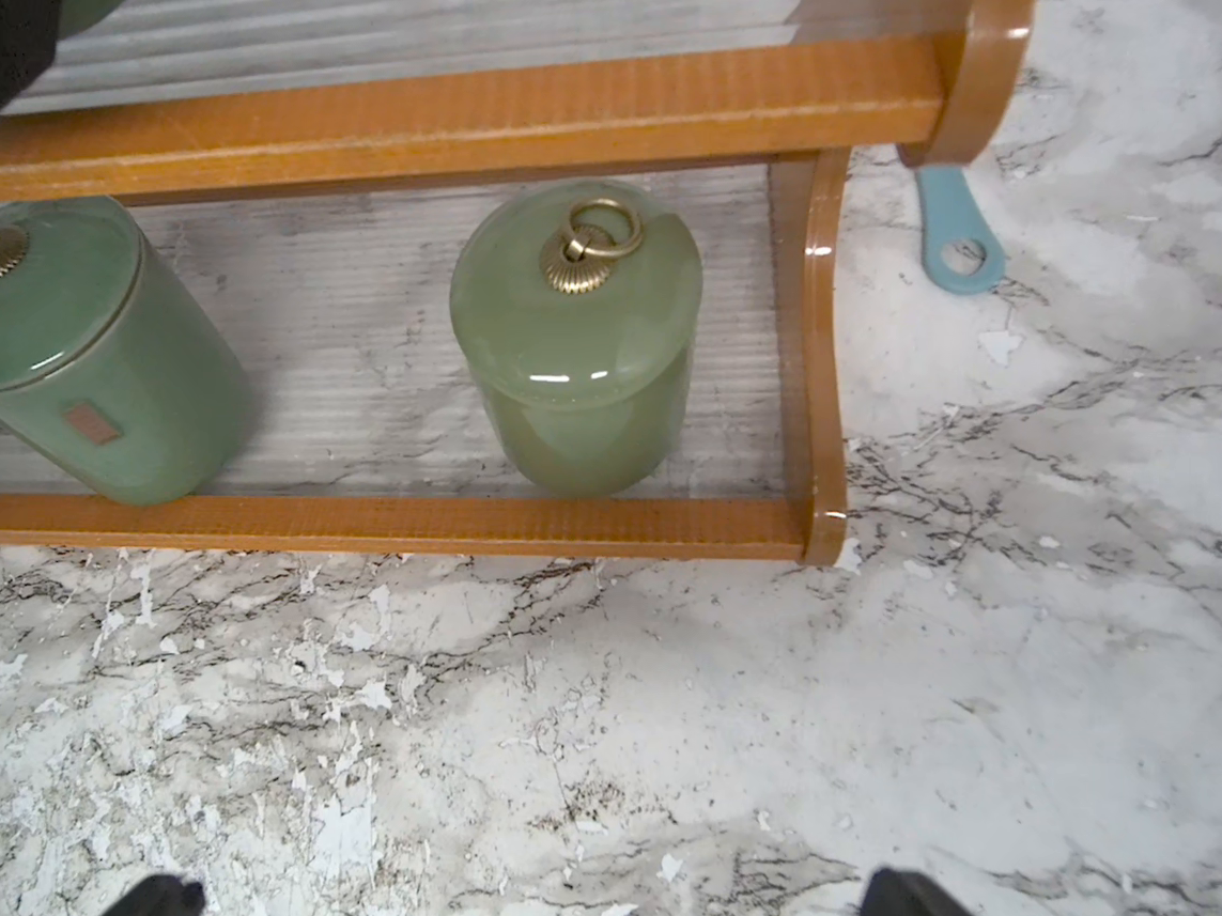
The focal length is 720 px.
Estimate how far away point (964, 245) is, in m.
0.304
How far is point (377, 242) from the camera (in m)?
0.348
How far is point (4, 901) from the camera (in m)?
0.273
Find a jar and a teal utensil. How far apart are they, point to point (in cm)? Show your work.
Jar: pixel (574, 288), depth: about 20.4 cm
Teal utensil: pixel (952, 220), depth: about 30.7 cm
Gap in the image plane: about 18.0 cm
Depth gap = 30.7 - 20.4 = 10.3 cm
Straight-line distance = sqrt(gap in the image plane^2 + depth gap^2) = sqrt(18.0^2 + 10.3^2) = 20.7 cm
